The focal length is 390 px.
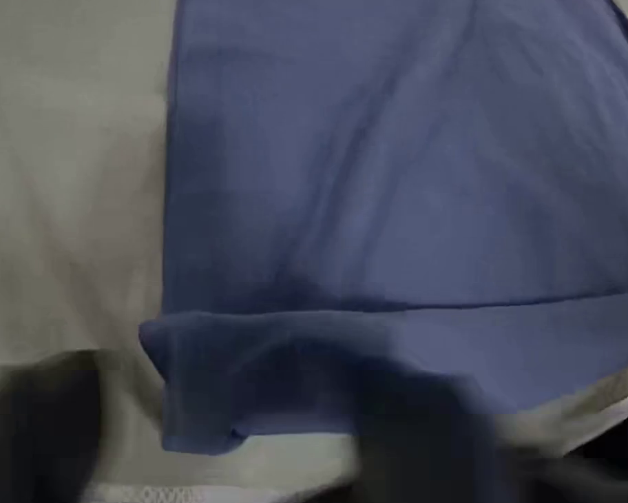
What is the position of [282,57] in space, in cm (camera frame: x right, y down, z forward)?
(-1.3, -9.7, 18.0)

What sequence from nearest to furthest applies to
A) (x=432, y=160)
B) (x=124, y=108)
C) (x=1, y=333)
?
1. (x=1, y=333)
2. (x=124, y=108)
3. (x=432, y=160)

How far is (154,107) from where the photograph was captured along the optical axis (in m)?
0.151

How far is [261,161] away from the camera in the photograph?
160 mm

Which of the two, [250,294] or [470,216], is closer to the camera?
[250,294]

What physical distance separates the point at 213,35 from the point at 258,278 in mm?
124

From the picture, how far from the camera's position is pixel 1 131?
12.4 centimetres

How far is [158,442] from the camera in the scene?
128 millimetres

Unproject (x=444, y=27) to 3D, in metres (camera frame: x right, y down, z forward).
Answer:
(0.099, -0.150, 0.236)

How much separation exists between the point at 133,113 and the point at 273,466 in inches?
6.31

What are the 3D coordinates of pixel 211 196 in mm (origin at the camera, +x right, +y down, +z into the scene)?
(-40, -21, 149)

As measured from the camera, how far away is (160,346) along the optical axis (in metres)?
0.130

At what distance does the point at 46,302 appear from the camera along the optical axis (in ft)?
0.392

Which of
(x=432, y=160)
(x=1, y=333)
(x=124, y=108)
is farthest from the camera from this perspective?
(x=432, y=160)

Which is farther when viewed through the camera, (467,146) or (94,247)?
(467,146)

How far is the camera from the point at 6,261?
116 millimetres

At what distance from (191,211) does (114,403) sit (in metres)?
0.080

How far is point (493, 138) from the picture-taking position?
0.214 meters

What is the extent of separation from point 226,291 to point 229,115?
78 mm

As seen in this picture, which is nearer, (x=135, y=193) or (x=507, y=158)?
(x=135, y=193)

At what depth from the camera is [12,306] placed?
0.114 metres

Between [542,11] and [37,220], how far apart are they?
47.0cm

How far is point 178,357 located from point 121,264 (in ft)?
0.134
